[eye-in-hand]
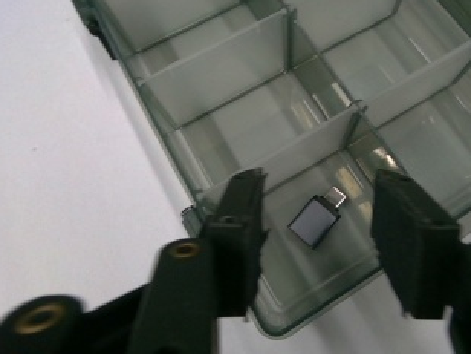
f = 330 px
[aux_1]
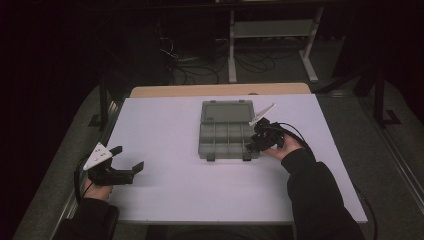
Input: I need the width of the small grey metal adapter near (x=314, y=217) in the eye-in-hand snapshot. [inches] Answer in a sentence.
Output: The small grey metal adapter near (x=314, y=217) in the eye-in-hand snapshot is roughly 0.5 inches across.
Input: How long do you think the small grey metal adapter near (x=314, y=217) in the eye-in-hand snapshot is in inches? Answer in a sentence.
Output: In real life, the small grey metal adapter near (x=314, y=217) in the eye-in-hand snapshot is about 1.1 inches long.
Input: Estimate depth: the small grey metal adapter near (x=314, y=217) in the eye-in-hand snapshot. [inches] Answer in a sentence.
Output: The image puts the small grey metal adapter near (x=314, y=217) in the eye-in-hand snapshot at a depth of 5.5 inches.
